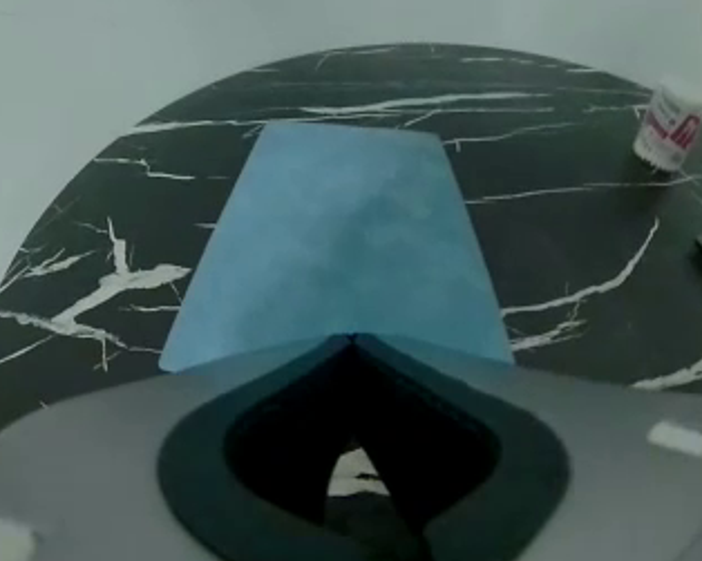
### From the camera's point of view, is the point at 443,48 more than 0.71 meters away? Yes or no?
No

### Camera distance of the point at 430,86? [metres]
Around 0.355 meters

### What's the spatial distance between the point at 79,21 and the point at 443,48? [metres]
Around 0.532 meters

### The point at 240,132 is less than 0.2 meters from camera, true? Yes or no?
No

### Does the point at 79,21 or the point at 52,282 sit farther from the camera?
The point at 79,21

